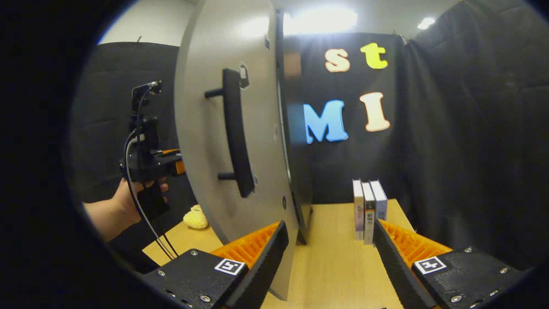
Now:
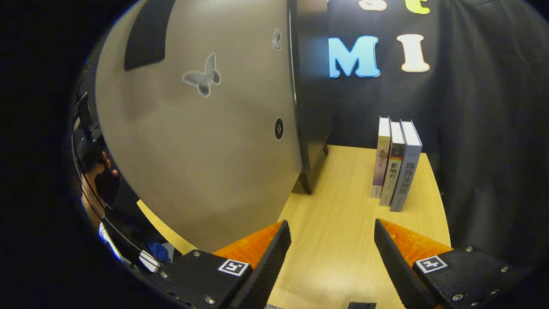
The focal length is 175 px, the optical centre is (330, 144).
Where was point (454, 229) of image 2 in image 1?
hidden
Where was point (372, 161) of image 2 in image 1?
[351, 213]
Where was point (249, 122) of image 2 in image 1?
[272, 201]
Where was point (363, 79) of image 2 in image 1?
[334, 143]
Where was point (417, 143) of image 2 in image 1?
[384, 198]
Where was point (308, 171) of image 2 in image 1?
[302, 228]
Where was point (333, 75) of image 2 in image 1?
[308, 141]
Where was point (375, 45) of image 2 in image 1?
[342, 109]
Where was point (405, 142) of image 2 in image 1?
[375, 198]
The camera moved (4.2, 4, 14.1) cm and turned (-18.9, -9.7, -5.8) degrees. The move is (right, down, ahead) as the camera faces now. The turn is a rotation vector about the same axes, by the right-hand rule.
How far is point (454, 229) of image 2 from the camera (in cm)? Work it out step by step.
Match in image 1: hidden, so can't triangulate
Estimated depth ≈ 59.3 cm
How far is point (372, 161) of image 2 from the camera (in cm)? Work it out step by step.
Match in image 1: (351, 213)
Lens distortion: too large to triangulate
Estimated depth ≈ 63.0 cm
